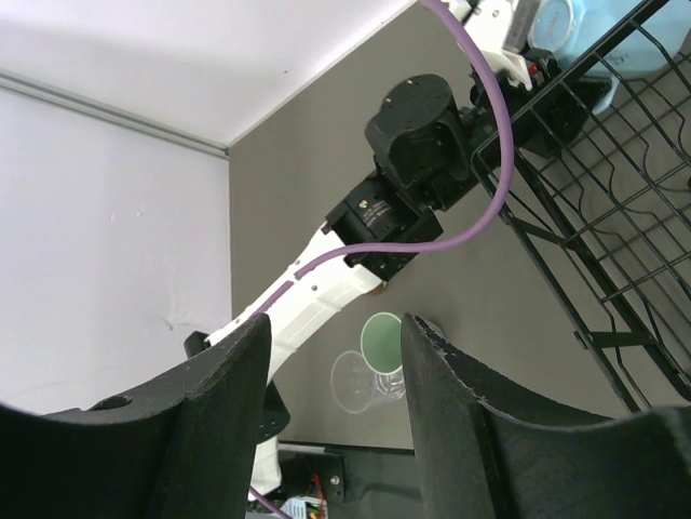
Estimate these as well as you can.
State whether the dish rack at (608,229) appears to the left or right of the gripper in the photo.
right
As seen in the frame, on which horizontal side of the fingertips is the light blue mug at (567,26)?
right
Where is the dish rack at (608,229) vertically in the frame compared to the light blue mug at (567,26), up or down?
down
